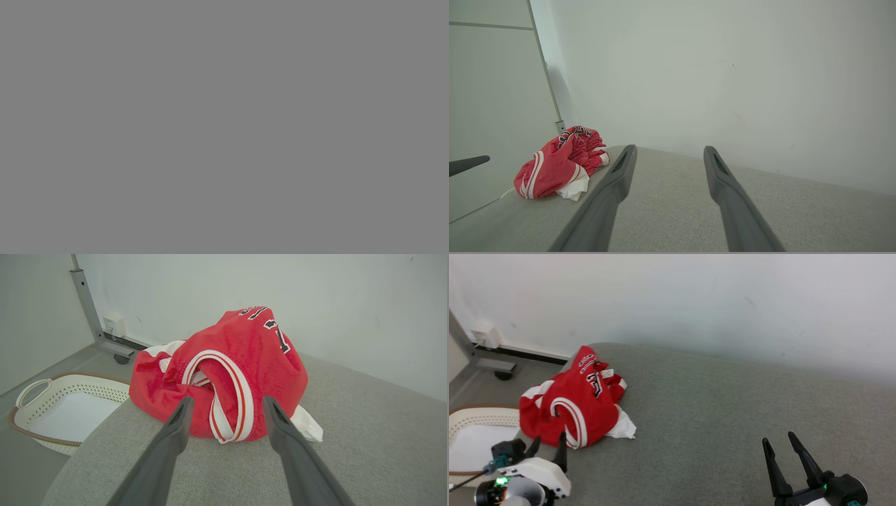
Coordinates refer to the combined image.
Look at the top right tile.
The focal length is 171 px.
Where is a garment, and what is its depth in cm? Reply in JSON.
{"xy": [557, 164], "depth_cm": 34.2}
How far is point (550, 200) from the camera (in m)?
0.359
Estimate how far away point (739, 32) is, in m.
0.486
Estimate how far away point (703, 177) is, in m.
0.360
